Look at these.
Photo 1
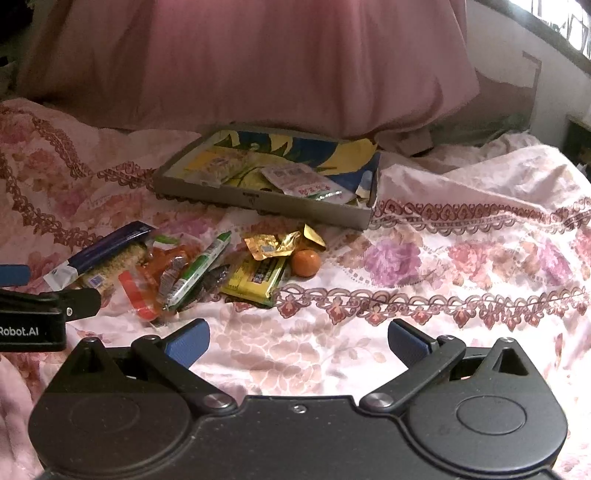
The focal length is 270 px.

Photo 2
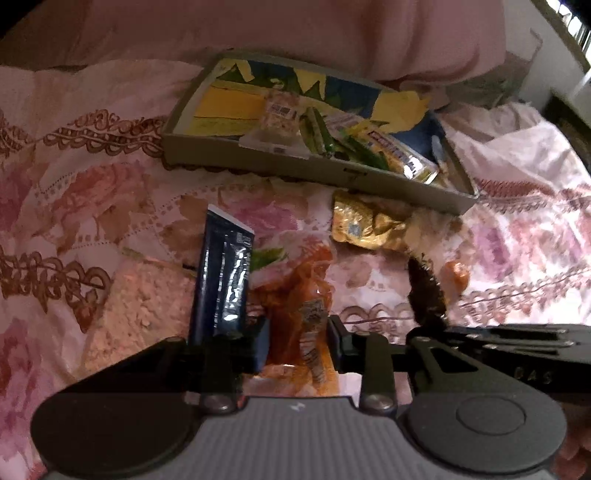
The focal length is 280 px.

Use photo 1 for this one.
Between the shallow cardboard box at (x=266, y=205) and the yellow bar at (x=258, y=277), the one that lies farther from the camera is the shallow cardboard box.
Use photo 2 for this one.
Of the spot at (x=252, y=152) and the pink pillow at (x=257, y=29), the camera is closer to the spot at (x=252, y=152).
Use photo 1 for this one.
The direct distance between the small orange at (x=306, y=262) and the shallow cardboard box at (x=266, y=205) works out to 11.5 cm.
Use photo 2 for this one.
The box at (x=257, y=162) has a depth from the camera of 24.1 cm.
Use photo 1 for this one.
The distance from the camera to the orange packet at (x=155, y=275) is 27.6 cm.
